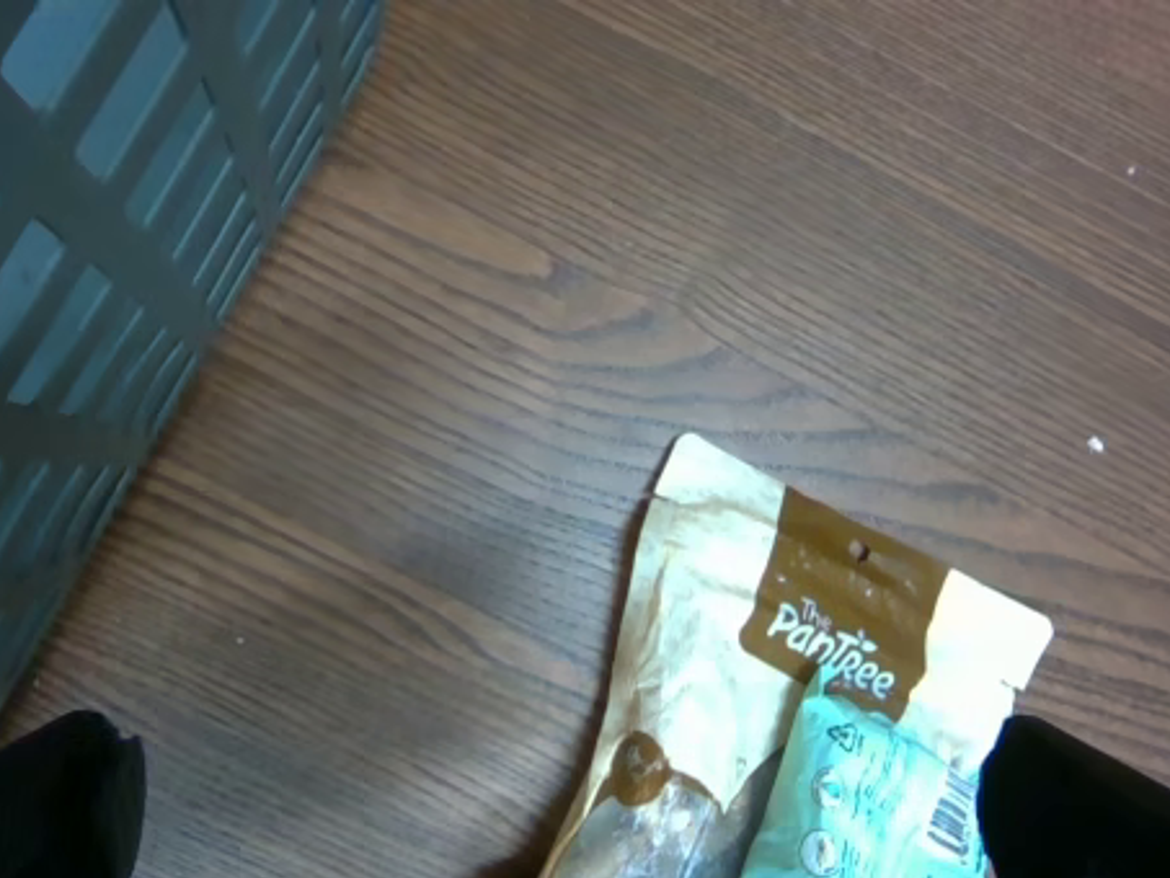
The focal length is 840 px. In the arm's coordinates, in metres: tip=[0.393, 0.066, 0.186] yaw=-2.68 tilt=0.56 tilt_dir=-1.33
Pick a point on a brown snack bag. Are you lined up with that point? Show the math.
Brown snack bag: pixel (778, 595)
Going straight down, the gripper lands at: (454, 615)
Offset right in the picture ≈ 0.107 m
Offset up in the picture ≈ 0.008 m
Picture right, in the arm's axes = (cos(yaw), sin(yaw)) = (cos(-2.68), sin(-2.68)) = (-0.895, -0.445)
Picture up, in the arm's axes = (-sin(yaw), cos(yaw)) = (0.445, -0.895)
Move = offset right · picture right + offset up · picture up = 0.107 · (-0.895, -0.445) + 0.008 · (0.445, -0.895) = (-0.092, -0.055) m
Goal = tip + move = (0.393, 0.066) + (-0.092, -0.055) = (0.301, 0.011) m
Distance to move = √((-0.092)² + (-0.055)²) = 0.107 m
Lined up (within 0.02 m)? 0.107 ≥ 0.02, so no
